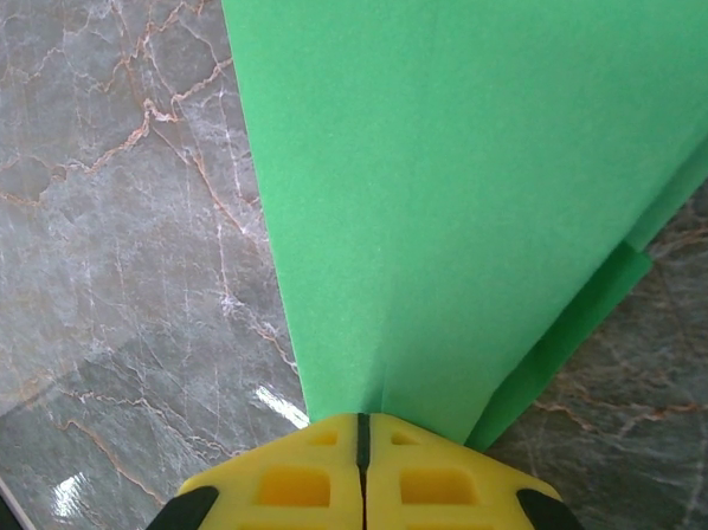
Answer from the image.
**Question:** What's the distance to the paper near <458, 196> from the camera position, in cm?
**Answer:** 7.3 cm

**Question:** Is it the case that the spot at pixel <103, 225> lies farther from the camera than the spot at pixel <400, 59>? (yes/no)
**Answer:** yes

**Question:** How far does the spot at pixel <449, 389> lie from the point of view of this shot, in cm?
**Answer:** 8.1 cm

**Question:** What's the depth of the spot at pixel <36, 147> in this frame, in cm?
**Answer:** 16.3 cm

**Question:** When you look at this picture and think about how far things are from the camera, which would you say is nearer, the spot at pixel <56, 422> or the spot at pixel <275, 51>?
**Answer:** the spot at pixel <275, 51>

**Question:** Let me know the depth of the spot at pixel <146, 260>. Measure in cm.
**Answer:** 13.4 cm

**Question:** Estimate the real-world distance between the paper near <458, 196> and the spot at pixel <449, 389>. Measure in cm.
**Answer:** 3.4 cm

